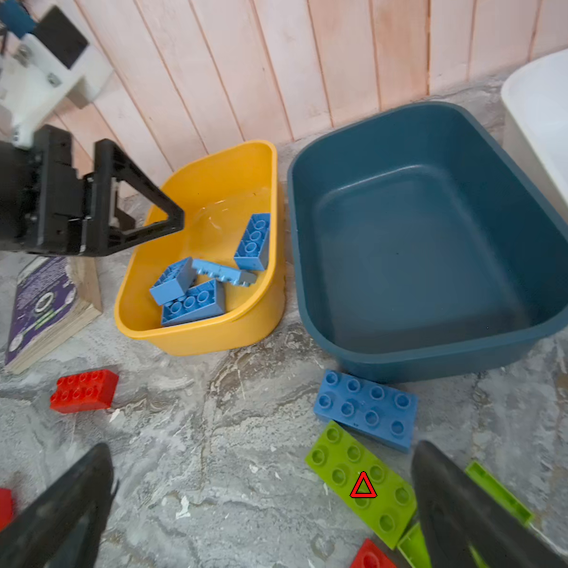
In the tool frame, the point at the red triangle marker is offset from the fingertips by 6.3cm to the right, 10.2cm down and 5.5cm forward.
